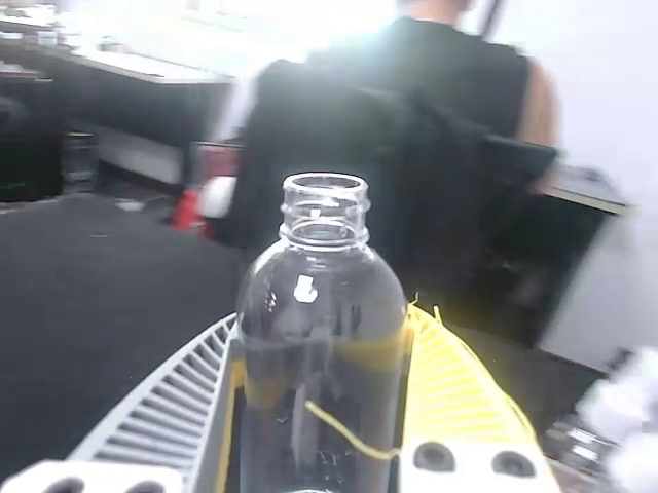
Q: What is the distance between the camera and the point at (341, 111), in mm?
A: 616 millimeters
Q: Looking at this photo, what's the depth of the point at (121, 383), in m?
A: 0.330 meters
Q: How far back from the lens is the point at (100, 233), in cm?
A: 53.4 centimeters
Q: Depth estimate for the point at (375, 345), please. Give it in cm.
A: 10.4 centimeters
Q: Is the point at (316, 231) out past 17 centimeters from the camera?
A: no
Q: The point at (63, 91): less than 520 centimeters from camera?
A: yes
